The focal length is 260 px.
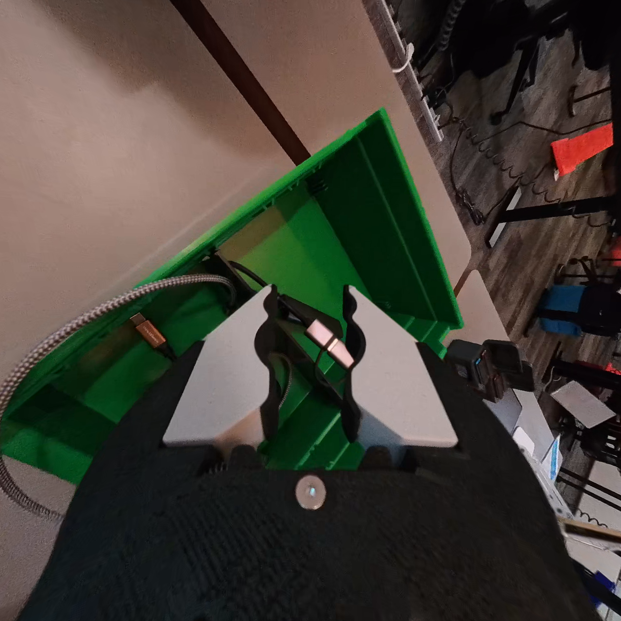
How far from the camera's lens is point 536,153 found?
6.861 ft

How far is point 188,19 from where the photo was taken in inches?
7.52

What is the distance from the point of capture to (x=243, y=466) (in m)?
0.06

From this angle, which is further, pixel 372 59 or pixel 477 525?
pixel 372 59

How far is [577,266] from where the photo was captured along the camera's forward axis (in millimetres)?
3049

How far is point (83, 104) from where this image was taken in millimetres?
168

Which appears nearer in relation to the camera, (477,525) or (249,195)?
(477,525)

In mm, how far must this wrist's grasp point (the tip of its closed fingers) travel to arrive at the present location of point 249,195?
132

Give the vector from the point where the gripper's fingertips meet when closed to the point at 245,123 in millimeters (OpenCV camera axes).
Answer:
(-56, -145, 70)

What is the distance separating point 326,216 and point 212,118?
12.8 cm

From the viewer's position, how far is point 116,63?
0.17 m

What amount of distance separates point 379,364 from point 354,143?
7.25 inches

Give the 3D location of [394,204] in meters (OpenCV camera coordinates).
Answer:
(0.069, -0.088, 0.215)

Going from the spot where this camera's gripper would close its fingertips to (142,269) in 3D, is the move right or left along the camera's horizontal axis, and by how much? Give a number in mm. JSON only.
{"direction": "left", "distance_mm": 128}

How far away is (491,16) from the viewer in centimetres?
118.7

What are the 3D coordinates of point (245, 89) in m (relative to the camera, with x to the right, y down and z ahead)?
(-0.054, -0.186, 0.219)

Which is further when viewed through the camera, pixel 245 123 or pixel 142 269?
pixel 245 123

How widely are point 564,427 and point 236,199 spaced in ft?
16.78

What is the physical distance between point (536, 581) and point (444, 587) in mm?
15

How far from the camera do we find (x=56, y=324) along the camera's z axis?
0.18 metres

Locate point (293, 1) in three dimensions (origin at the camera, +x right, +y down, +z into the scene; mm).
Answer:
(-15, -271, 229)

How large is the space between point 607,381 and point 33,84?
4.29 meters

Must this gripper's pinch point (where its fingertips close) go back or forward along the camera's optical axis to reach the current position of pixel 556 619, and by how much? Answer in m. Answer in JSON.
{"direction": "back", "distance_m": 0.116}

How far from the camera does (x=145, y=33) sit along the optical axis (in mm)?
179

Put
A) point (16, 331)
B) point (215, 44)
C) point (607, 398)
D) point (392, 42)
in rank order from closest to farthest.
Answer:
point (16, 331) → point (215, 44) → point (392, 42) → point (607, 398)

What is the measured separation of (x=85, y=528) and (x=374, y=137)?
0.23m

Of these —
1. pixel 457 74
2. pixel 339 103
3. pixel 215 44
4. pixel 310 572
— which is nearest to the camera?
pixel 310 572
